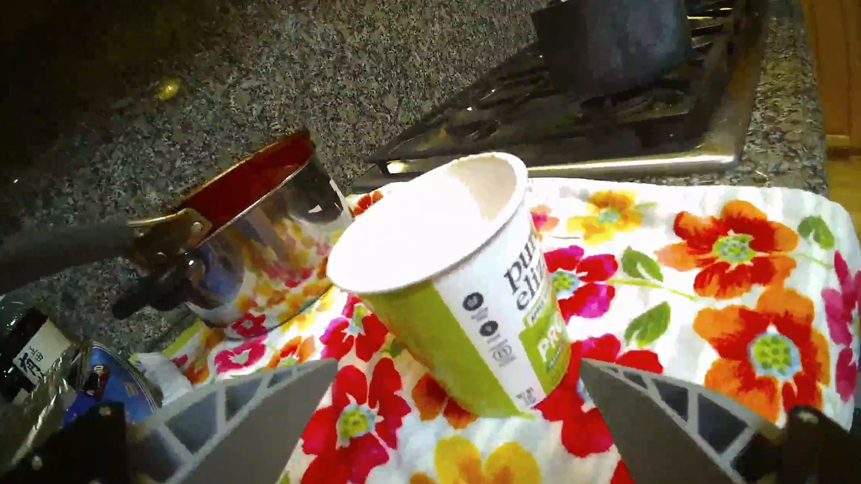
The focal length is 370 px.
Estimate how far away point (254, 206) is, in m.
0.280
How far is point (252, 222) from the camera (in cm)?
28.2
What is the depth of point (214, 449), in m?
0.063
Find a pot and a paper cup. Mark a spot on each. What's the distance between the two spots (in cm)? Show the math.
Pot: at (237, 252), depth ≈ 28.2 cm
Paper cup: at (478, 334), depth ≈ 13.0 cm
Difference across the image ≈ 18.5 cm
Depth difference = 28.2 - 13.0 = 15.2 cm
Total distance = sqrt(difference across the image^2 + depth difference^2) = sqrt(18.5^2 + 15.2^2) = 23.9 cm
